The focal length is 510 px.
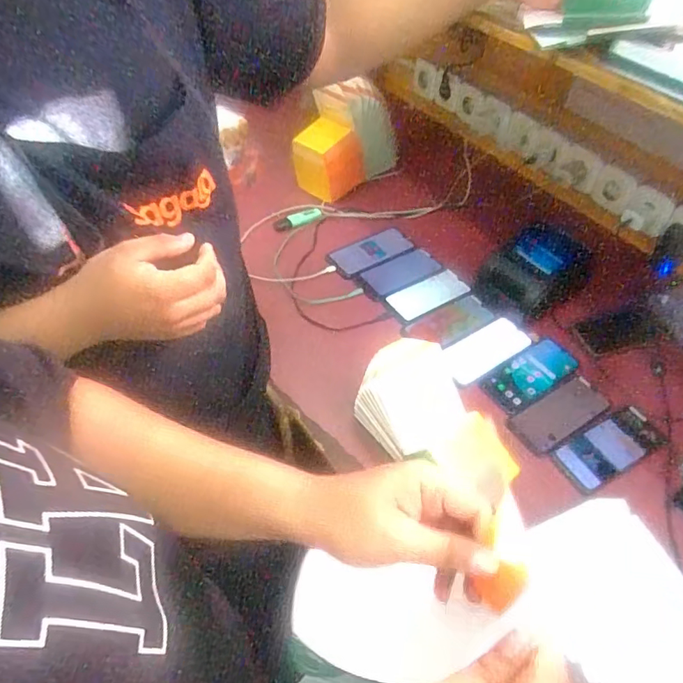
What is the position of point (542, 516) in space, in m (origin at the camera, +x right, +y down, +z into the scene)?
(0.268, 0.233, 0.650)

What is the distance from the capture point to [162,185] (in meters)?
0.53

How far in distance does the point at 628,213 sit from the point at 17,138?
945 millimetres

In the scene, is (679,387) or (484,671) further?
(679,387)

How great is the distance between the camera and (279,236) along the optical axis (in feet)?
3.55

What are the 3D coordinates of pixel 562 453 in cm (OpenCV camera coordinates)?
(32.1, 16.2, 71.1)

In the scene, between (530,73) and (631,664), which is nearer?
(631,664)

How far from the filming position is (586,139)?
102.5 centimetres

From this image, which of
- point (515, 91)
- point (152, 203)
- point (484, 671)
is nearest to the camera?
point (484, 671)

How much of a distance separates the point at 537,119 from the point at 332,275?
0.57 metres

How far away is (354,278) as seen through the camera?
3.267 ft

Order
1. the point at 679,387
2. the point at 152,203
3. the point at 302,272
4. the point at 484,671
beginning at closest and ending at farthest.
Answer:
the point at 484,671 < the point at 152,203 < the point at 679,387 < the point at 302,272

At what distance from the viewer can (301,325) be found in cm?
90.5

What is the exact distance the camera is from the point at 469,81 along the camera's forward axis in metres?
1.21

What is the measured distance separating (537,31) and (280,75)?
0.36m

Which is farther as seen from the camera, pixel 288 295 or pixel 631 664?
pixel 288 295

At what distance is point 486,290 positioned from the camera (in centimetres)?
93.9

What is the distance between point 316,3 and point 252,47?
139mm

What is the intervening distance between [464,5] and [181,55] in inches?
15.99

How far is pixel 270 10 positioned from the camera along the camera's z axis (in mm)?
678

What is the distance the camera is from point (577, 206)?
1080 mm

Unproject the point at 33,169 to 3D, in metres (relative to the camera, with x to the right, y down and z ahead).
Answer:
(-0.251, -0.140, 0.455)

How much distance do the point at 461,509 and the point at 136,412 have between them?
261 millimetres
